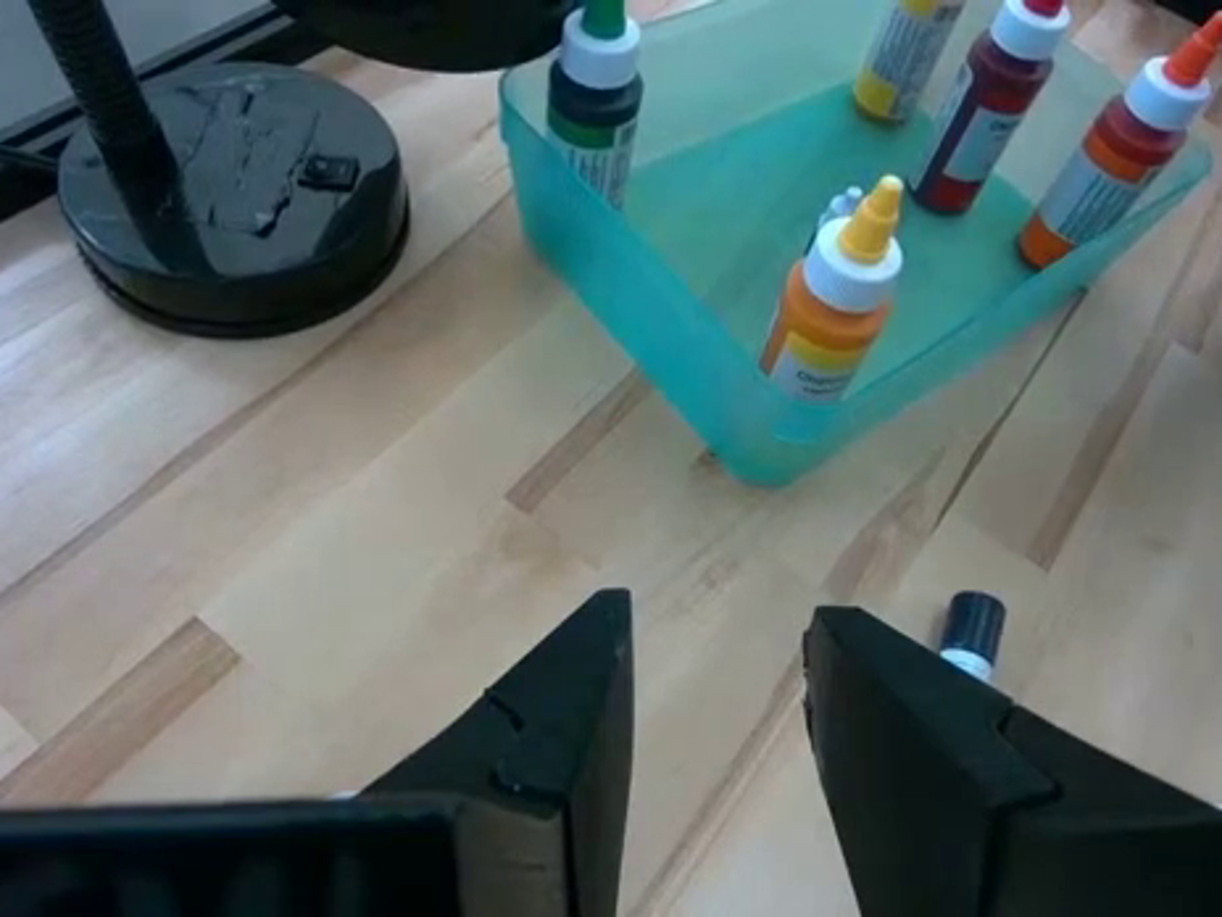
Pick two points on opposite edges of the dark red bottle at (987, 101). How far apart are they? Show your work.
True span ≈ 3.2 cm
Edge pixels: (956, 82), (1019, 120)
Apparent span = √((1019 - 956)² + (120 - 82)²) = 74 px
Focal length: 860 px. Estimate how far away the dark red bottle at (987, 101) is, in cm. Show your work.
Depth = focal length × true span / apparent span = 860 × 3.2 / 74 = 37.2 cm
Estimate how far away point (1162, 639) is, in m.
0.315
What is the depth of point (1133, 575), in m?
0.328
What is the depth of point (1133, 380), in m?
0.378
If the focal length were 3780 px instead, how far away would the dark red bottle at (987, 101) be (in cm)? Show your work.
Depth = focal length × true span / apparent span = 3780 × 3.2 / 74 = 163.5 cm
